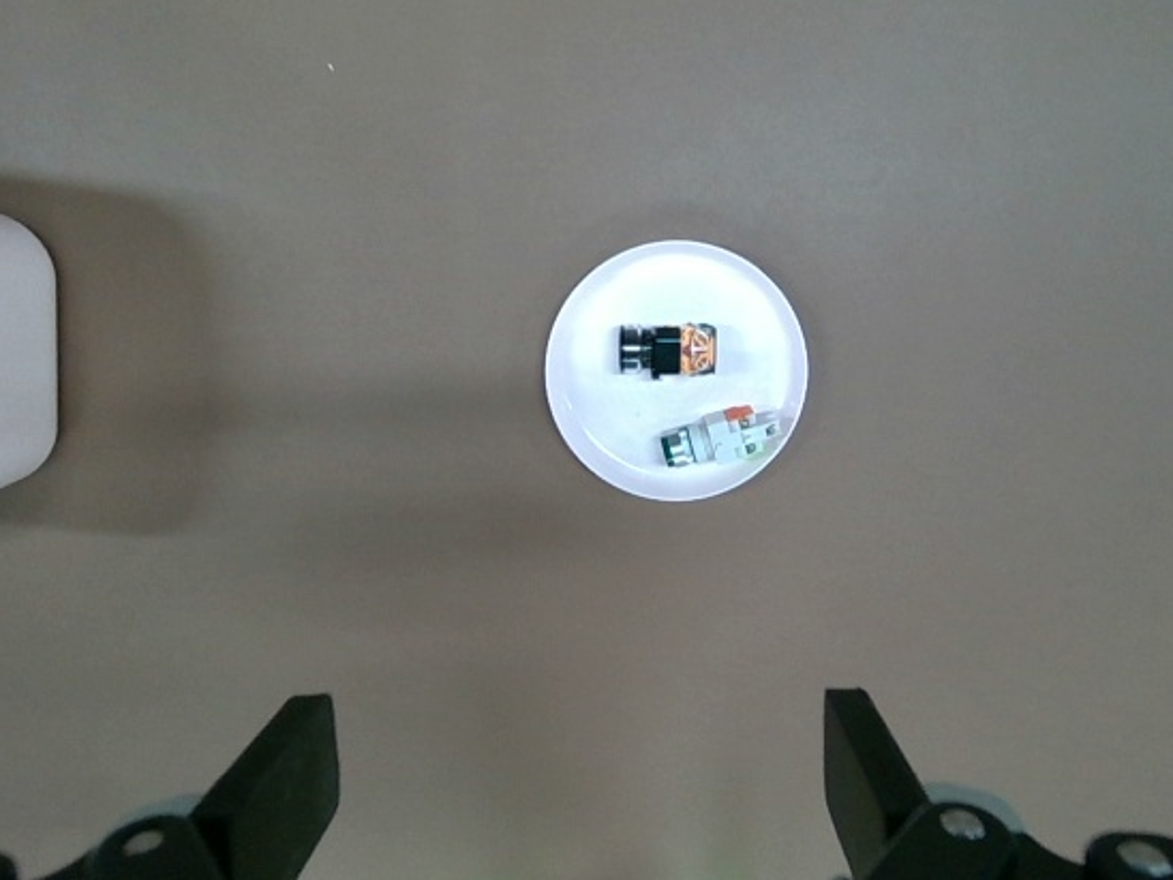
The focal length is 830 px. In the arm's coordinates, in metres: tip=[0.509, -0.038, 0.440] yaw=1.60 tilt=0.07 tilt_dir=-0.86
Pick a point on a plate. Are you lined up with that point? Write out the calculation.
Plate: at (613, 414)
Spot straight below the gripper: (644, 392)
Error right in the image: about -0.022 m
Error up in the image: about -0.016 m
Image right, in the arm's axes = (cos(yaw), sin(yaw)) = (cos(1.60), sin(1.60)) = (-0.029, 1.000)
Image up, in the arm's axes = (-sin(yaw), cos(yaw)) = (-1.000, -0.029)
Move = error right * image right + error up * image up = -0.022 * (-0.029, 1.000) + (-0.016) * (-1.000, -0.029) = (0.017, -0.022) m
Goal = tip + move = (0.509, -0.038) + (0.017, -0.022) = (0.526, -0.060) m
Length of the move = sqrt(0.017^2 + (-0.022)^2) = 0.028 m
Lined up (within 0.02 m)? 0.028 >= 0.02, so no
